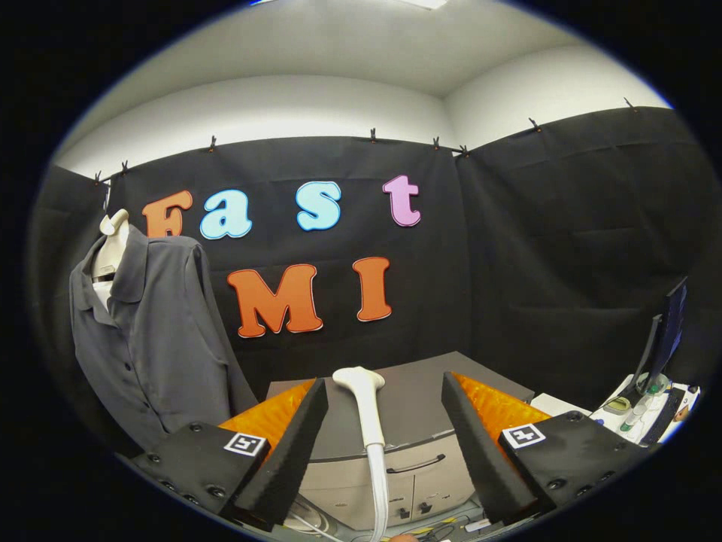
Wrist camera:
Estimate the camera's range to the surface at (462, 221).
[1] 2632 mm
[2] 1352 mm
2
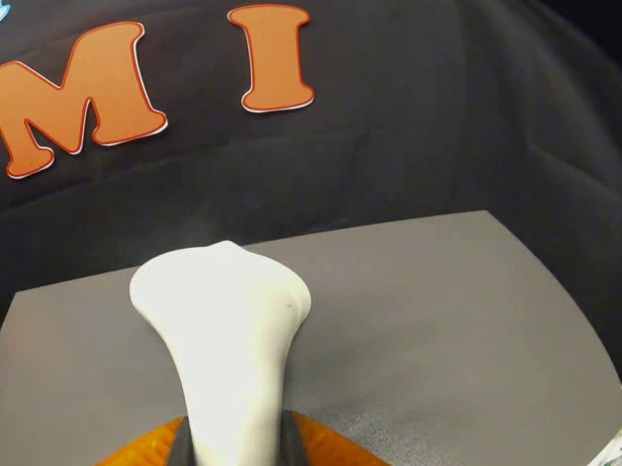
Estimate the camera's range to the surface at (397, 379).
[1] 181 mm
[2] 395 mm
1
